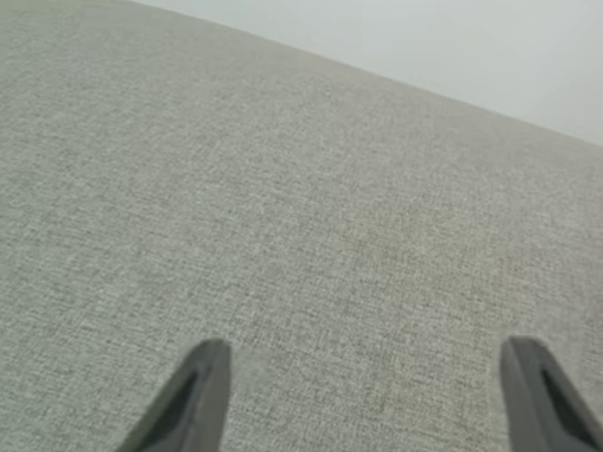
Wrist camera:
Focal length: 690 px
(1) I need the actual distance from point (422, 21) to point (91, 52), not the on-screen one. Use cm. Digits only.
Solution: 30
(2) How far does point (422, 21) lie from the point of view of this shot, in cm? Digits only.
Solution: 57
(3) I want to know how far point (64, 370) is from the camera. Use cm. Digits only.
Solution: 19
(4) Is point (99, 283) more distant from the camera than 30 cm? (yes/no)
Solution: no
